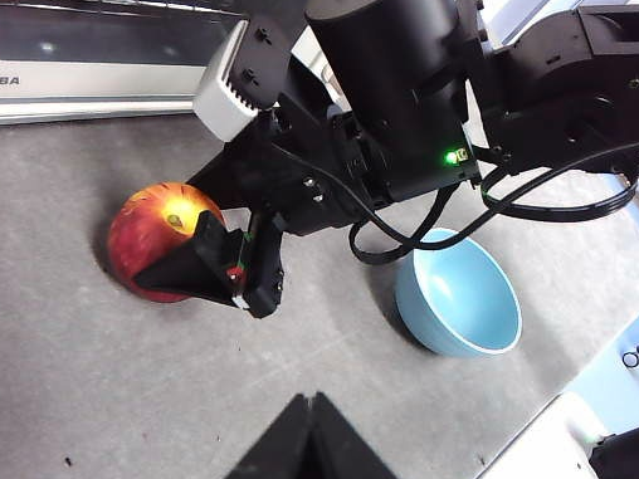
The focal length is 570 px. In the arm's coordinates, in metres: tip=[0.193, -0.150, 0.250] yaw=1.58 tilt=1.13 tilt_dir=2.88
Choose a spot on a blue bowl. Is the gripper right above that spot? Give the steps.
Blue bowl: pixel (459, 297)
Going straight down, the gripper lands: below the picture
Error right in the picture ≈ 0.278 m
Error up in the picture ≈ 0.272 m
Picture right, in the arm's axes = (cos(yaw), sin(yaw)) = (cos(1.58), sin(1.58)) = (-0.009, 1.000)
Picture up, in the arm's axes = (-sin(yaw), cos(yaw)) = (-1.000, -0.009)
Move = error right × picture right + error up × picture up = 0.278 × (-0.009, 1.000) + 0.272 × (-1.000, -0.009) = (-0.275, 0.276) m
Target = tip + move = (0.193, -0.150) + (-0.275, 0.276) = (-0.082, 0.126) m
Distance to move = √((-0.275)² + 0.276²) = 0.390 m
Lined up (within 0.02 m)? 0.390 ≥ 0.02, so no
